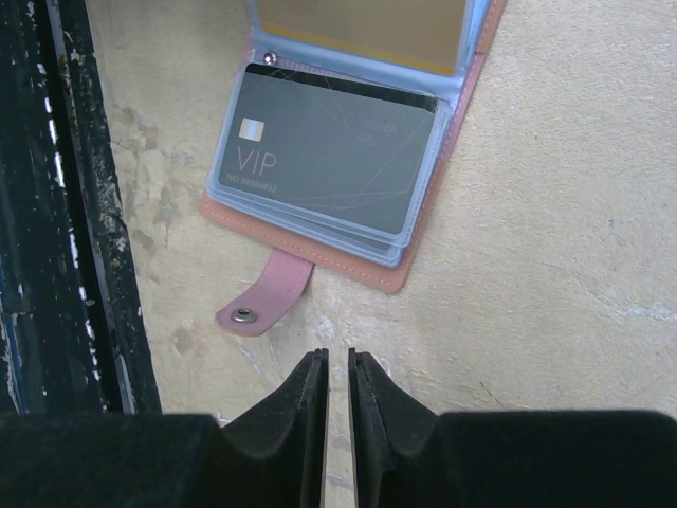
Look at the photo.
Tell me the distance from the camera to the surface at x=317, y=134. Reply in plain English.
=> I'd estimate 192 mm.
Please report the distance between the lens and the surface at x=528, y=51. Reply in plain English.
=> I'd estimate 172 mm.
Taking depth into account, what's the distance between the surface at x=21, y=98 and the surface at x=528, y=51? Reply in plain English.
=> It comes to 267 mm.
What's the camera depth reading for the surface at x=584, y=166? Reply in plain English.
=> Approximately 168 mm.
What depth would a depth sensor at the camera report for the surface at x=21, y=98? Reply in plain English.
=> Estimated at 261 mm.
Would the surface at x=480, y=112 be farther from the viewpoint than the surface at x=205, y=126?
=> no
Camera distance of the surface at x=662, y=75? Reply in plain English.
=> About 158 mm from the camera.
